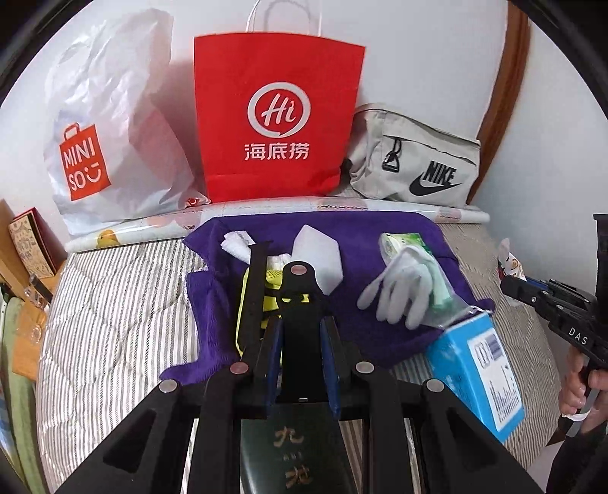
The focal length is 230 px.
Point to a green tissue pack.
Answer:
(403,241)

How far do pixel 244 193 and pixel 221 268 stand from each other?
0.553 ft

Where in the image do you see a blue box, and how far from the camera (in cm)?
[479,369], 17.1 cm

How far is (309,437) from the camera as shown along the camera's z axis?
130 mm

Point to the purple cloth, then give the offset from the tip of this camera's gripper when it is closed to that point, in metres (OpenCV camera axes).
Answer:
[342, 228], offset (0.062, -0.086, 0.203)

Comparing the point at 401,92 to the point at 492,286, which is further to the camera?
the point at 401,92

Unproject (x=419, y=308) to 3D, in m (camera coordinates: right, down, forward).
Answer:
(0.136, 0.051, 0.238)

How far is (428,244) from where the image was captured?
0.323 metres

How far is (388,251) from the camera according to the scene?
31.0 centimetres

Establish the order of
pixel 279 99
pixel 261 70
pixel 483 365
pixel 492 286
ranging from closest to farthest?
pixel 483 365, pixel 261 70, pixel 279 99, pixel 492 286

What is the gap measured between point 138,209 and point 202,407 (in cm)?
31.3

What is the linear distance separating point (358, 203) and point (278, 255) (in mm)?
160

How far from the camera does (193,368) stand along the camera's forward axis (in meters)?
0.185

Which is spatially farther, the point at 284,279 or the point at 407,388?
the point at 284,279

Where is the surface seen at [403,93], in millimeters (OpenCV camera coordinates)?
(226, -373, 371)

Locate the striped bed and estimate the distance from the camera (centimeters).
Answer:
[114,304], 22.9 centimeters

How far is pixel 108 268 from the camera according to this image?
258 millimetres

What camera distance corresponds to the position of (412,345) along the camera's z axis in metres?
0.213

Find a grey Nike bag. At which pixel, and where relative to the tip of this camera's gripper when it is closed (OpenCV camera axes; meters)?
[414,167], offset (0.206, -0.208, 0.228)

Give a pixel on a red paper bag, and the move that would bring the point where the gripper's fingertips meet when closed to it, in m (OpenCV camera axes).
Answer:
(277, 114), offset (-0.030, -0.239, 0.141)

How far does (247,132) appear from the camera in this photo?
0.935 feet

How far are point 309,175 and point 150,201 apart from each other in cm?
25.1

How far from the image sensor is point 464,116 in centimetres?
41.9
